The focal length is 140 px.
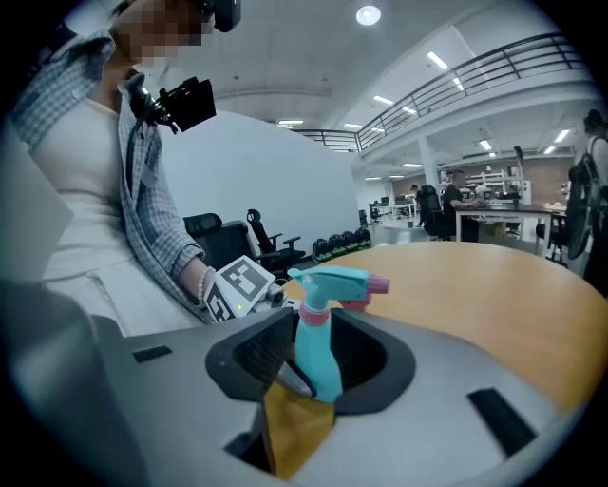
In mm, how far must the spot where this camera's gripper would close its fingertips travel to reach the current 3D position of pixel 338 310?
31

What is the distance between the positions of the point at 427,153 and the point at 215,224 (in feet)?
13.720

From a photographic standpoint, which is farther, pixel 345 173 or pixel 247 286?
pixel 345 173

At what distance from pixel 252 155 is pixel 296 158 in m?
0.806

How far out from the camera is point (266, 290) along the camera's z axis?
17.7cm

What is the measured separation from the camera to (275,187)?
228.5cm

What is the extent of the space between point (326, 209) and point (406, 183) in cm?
345.2

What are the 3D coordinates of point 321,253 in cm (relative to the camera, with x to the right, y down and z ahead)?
(27.1, 25.7, 270.8)

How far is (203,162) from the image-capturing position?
167.7 centimetres

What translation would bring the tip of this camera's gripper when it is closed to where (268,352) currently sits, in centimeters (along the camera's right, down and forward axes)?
(-1.8, 1.8, -3.1)

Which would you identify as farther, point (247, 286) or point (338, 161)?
point (338, 161)

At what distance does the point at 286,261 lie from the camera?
1.959 m

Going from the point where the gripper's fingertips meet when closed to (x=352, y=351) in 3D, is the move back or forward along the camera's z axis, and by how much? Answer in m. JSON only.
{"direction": "back", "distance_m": 0.029}

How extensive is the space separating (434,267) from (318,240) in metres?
2.381

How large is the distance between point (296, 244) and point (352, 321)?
249.1cm

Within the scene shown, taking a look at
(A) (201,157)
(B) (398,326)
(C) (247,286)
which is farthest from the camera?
(A) (201,157)

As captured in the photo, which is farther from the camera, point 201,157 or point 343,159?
point 343,159

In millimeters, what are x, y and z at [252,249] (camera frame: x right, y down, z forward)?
(-762, 134, 1908)

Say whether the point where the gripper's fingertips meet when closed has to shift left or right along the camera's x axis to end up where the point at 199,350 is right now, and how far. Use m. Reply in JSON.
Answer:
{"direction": "left", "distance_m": 0.042}

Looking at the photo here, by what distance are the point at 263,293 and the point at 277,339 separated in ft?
0.312

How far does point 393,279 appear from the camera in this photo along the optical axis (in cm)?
39.0

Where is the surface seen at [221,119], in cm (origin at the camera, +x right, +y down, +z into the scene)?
(-138.8, -195.7, 171.2)

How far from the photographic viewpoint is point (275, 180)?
2261 millimetres

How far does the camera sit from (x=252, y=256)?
1872 mm

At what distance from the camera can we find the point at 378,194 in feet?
15.167

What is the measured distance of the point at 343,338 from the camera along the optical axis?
87 mm

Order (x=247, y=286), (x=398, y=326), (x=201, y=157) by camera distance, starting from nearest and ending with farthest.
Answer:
(x=398, y=326) < (x=247, y=286) < (x=201, y=157)
